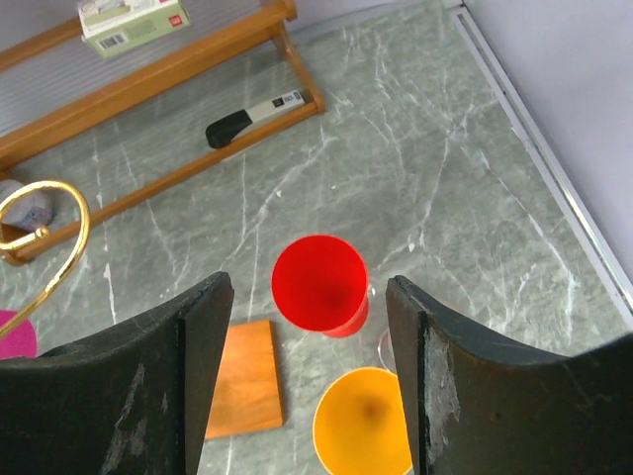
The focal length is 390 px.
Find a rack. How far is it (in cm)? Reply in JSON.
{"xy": [262, 27], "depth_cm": 44.5}
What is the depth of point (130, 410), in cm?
7.1
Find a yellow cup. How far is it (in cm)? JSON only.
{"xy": [359, 427], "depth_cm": 34.7}
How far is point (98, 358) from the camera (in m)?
0.07
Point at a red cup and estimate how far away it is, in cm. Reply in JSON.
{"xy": [317, 269], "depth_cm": 37.1}
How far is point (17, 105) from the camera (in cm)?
48.9
